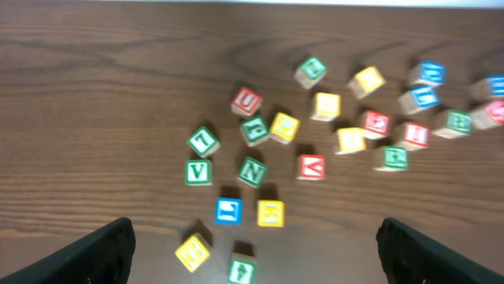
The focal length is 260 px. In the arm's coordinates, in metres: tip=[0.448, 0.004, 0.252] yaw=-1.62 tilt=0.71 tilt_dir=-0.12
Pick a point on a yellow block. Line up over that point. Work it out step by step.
Yellow block: at (270, 210)
Where the gripper would land: (240, 215)
Gap right in the image: about 0.037 m
Gap up in the image: about 0.007 m
Image right, in the arm's axes = (cos(yaw), sin(yaw)) = (cos(-1.62), sin(-1.62)) = (-0.049, -0.999)
Image up, in the arm's axes = (-sin(yaw), cos(yaw)) = (0.999, -0.049)
Move = gap right * image right + gap up * image up = 0.037 * (-0.049, -0.999) + 0.007 * (0.999, -0.049) = (0.005, -0.037) m
Goal = tip + move = (0.448, 0.004) + (0.005, -0.037) = (0.453, -0.033) m
Distance to move = sqrt(0.005^2 + (-0.037)^2) = 0.037 m
Lined up already (within 0.02 m)? 0.037 >= 0.02, so no
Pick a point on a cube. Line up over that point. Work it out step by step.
Cube: at (368, 80)
Where the gripper would land: (240, 215)
Gap right in the image: about 0.176 m
Gap up in the image: about 0.186 m
Image right, in the arm's axes = (cos(yaw), sin(yaw)) = (cos(-1.62), sin(-1.62)) = (-0.049, -0.999)
Image up, in the arm's axes = (-sin(yaw), cos(yaw)) = (0.999, -0.049)
Move = gap right * image right + gap up * image up = 0.176 * (-0.049, -0.999) + 0.186 * (0.999, -0.049) = (0.177, -0.185) m
Goal = tip + move = (0.448, 0.004) + (0.177, -0.185) = (0.625, -0.181) m
Distance to move = sqrt(0.177^2 + (-0.185)^2) = 0.256 m
Lined up already (within 0.02 m)? 0.256 >= 0.02, so no
